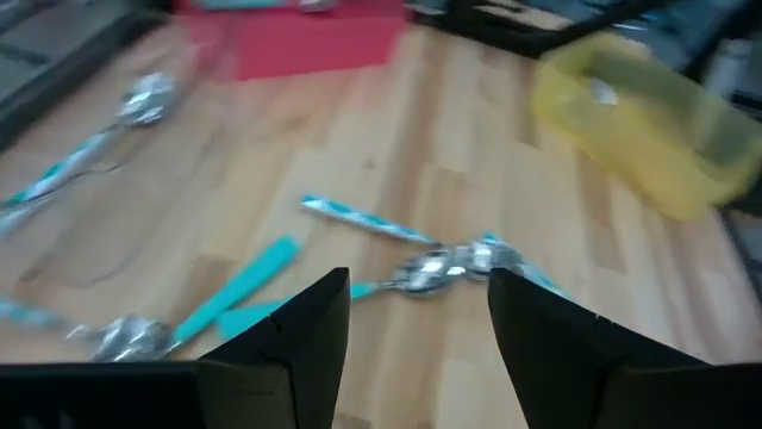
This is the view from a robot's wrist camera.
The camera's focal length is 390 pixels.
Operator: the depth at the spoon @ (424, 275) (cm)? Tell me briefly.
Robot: Along the camera's viewing axis, the spoon @ (424, 275) is 31.7 cm out.
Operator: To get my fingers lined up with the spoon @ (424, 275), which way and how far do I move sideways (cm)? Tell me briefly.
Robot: The lateral move that lines the hand up with the spoon @ (424, 275) is 2.2 cm right.
